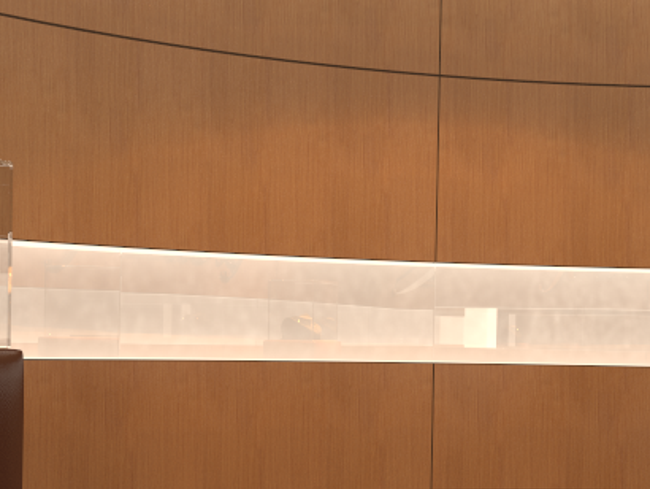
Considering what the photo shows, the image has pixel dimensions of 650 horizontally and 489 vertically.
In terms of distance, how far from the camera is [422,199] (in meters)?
5.64

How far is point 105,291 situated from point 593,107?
2128 mm

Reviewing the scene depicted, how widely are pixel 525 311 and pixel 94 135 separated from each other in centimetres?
186

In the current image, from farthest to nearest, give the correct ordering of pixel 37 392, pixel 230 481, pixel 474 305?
pixel 474 305 > pixel 230 481 > pixel 37 392

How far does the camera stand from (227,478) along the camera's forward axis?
529 centimetres

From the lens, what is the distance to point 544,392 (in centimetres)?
567

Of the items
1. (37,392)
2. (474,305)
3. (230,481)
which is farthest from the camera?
(474,305)

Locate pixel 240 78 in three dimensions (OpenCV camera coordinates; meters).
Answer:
(-0.31, -0.62, 5.40)

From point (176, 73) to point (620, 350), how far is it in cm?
209

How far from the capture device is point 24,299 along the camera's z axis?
4.88 metres

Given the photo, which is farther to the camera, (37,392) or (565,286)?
(565,286)

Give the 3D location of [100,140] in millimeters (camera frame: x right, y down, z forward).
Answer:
(-787, -361, 5091)

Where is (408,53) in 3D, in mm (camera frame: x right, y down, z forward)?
(334, -755, 5659)

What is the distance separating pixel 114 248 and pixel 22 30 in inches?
31.5

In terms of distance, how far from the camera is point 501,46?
226 inches

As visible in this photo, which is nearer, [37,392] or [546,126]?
[37,392]

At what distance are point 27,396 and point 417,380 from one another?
156 cm

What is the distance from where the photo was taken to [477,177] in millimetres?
5694

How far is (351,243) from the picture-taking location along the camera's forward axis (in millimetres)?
5546

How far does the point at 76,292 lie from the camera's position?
5013mm

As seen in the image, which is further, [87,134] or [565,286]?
[565,286]

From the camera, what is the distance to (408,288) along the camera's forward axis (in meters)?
5.61

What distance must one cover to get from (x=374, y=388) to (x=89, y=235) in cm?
128
